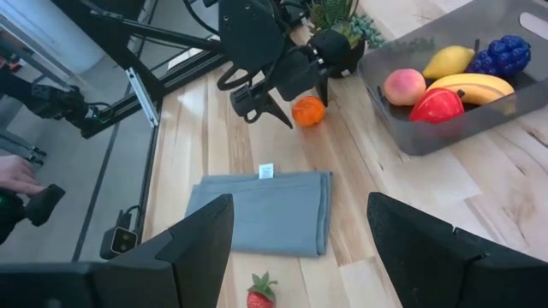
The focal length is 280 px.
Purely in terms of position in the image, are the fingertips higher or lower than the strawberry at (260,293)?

higher

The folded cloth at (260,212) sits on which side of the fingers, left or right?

left

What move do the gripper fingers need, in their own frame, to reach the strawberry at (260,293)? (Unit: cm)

left: 2.8 centimetres, down: 19.9 centimetres and forward: 14.1 centimetres

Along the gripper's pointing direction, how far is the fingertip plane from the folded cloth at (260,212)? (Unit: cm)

24.6 centimetres

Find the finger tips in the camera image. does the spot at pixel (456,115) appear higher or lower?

higher

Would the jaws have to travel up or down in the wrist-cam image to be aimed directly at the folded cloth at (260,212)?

down

